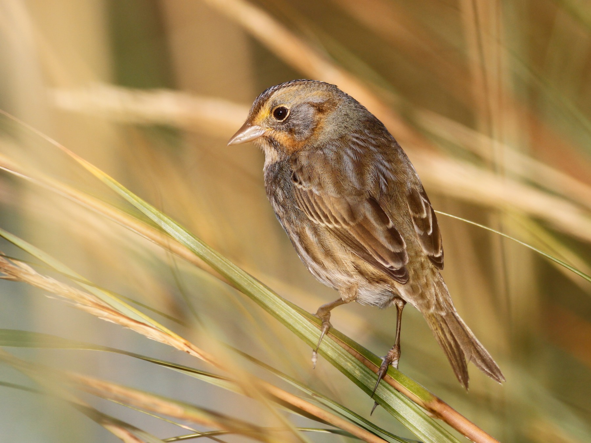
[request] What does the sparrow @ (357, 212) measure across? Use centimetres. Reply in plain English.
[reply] roughly 5 cm
